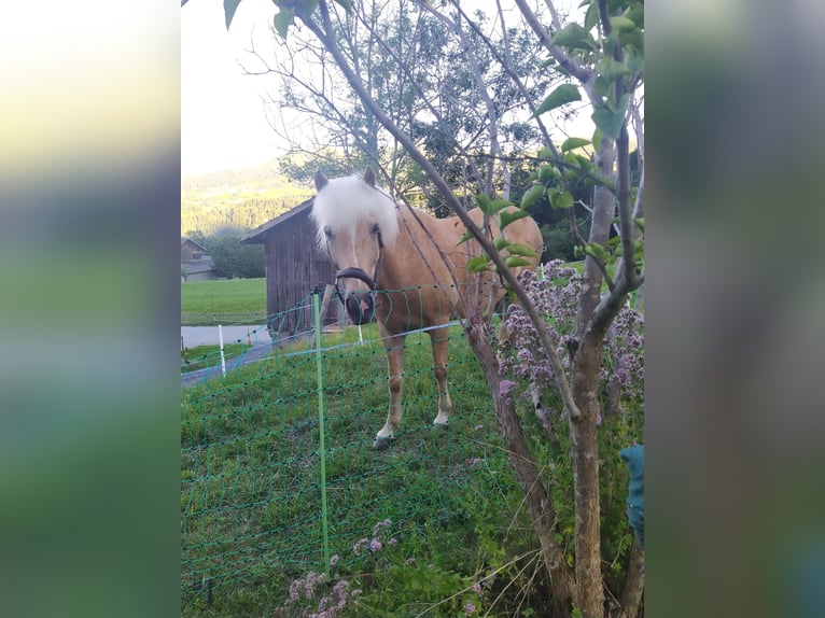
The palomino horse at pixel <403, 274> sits 408.7 cm from the camera.
